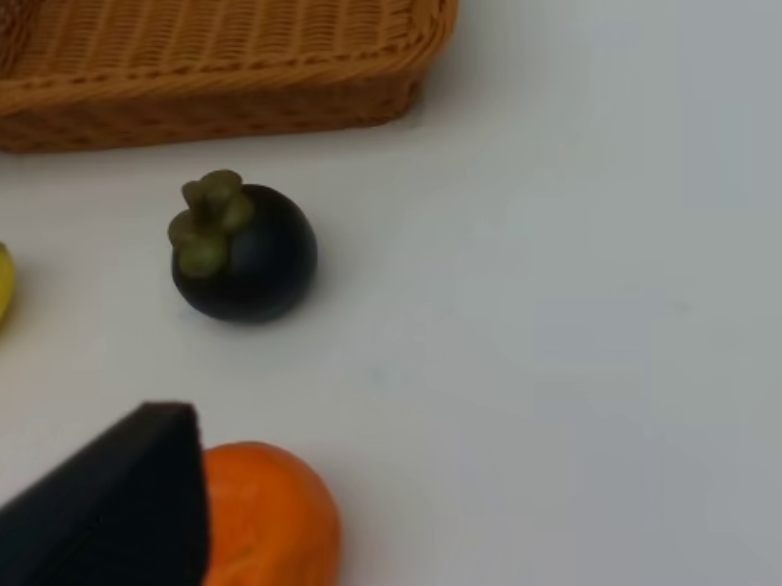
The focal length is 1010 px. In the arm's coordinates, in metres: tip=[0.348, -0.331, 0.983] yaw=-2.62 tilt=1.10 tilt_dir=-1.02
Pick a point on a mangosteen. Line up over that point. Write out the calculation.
Mangosteen: pixel (244, 252)
Spot straight below the gripper: below the picture
Offset right in the picture ≈ -0.144 m
Offset up in the picture ≈ 0.212 m
Picture right, in the arm's axes = (cos(yaw), sin(yaw)) = (cos(-2.62), sin(-2.62)) = (-0.867, -0.498)
Picture up, in the arm's axes = (-sin(yaw), cos(yaw)) = (0.498, -0.867)
Move = offset right × picture right + offset up × picture up = -0.144 × (-0.867, -0.498) + 0.212 × (0.498, -0.867) = (0.230, -0.112) m
Goal = tip + move = (0.348, -0.331) + (0.230, -0.112) = (0.578, -0.443) m
Distance to move = √(0.230² + (-0.112)²) = 0.256 m
Already lined up (within 0.02 m)? 0.256 ≥ 0.02, so no
